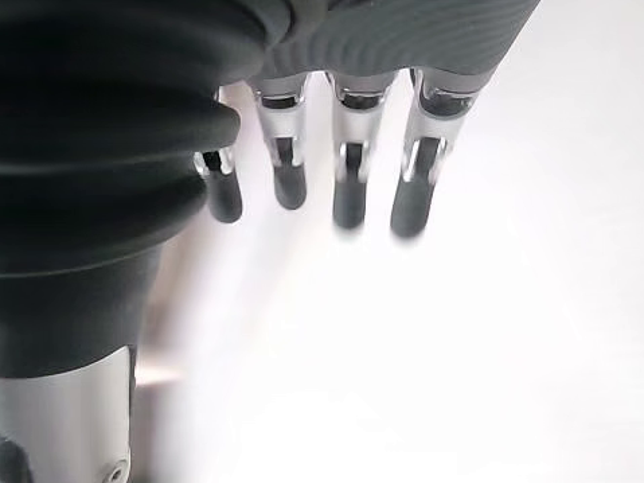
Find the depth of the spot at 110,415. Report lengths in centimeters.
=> I'd say 6.9 cm.
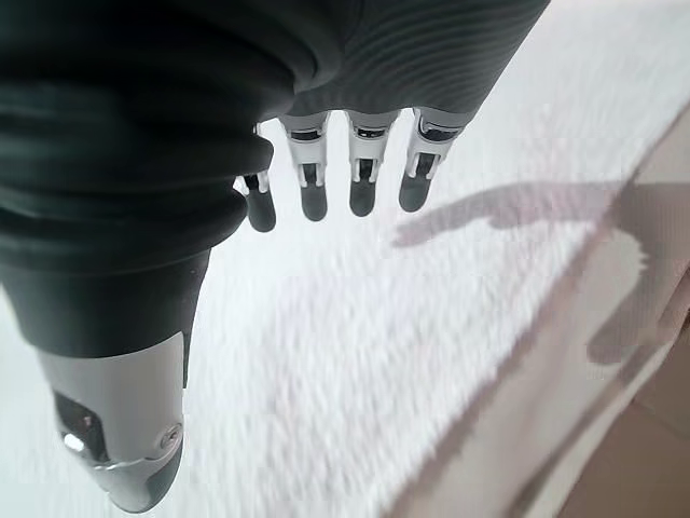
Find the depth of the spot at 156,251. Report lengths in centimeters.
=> I'd say 5.4 cm.
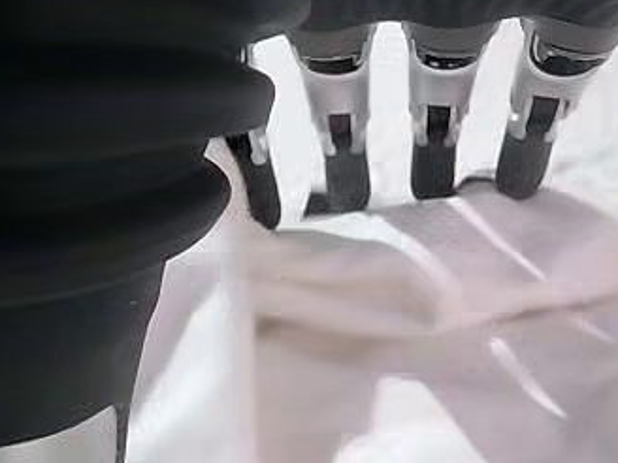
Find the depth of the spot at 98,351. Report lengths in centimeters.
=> I'd say 6.4 cm.
